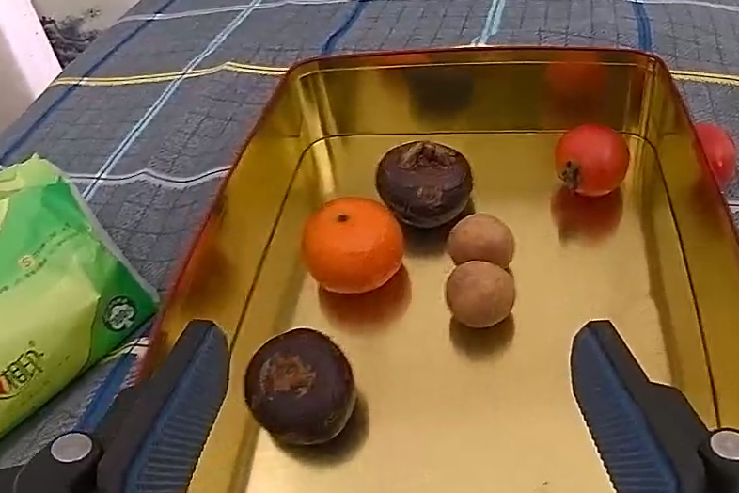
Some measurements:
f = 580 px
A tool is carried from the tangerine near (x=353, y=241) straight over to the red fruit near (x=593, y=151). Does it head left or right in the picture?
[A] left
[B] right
B
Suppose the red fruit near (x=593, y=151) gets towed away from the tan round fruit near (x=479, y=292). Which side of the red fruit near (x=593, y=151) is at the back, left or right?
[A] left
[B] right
A
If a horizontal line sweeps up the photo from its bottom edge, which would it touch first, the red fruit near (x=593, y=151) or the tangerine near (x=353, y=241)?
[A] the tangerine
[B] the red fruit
A
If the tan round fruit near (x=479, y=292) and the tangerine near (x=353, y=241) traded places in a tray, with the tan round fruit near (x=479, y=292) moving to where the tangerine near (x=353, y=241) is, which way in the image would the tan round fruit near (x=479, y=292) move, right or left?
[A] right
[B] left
B
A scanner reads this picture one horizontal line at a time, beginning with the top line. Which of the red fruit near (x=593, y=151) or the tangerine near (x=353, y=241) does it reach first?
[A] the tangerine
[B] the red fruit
B
